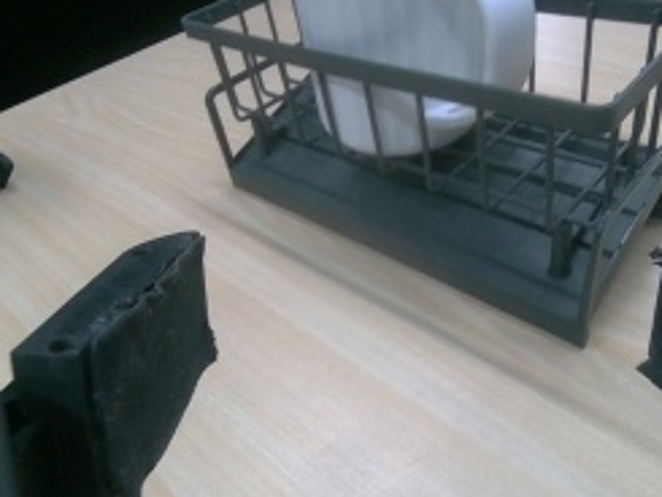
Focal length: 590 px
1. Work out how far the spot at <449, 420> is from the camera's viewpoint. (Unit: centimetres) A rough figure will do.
about 22 cm
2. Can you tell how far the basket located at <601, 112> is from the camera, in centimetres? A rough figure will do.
about 16 cm
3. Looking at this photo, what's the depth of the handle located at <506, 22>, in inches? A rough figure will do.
about 7 in
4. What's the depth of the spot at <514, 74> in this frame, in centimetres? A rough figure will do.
about 20 cm
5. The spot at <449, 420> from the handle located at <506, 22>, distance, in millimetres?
about 142 mm
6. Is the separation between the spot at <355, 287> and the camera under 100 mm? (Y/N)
N
